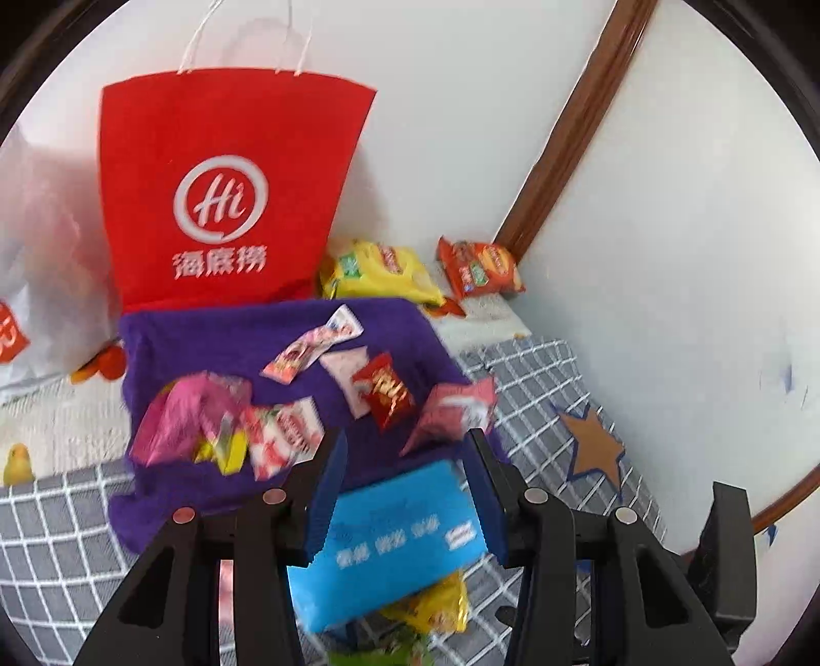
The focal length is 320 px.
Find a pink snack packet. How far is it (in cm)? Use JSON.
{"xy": [454, 408], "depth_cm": 27.9}
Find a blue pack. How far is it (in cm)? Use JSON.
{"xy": [397, 535], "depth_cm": 19.2}
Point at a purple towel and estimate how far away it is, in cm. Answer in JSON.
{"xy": [226, 340], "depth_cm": 29.4}
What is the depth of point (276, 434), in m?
0.23
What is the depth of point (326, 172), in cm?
24.0
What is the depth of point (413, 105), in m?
0.33
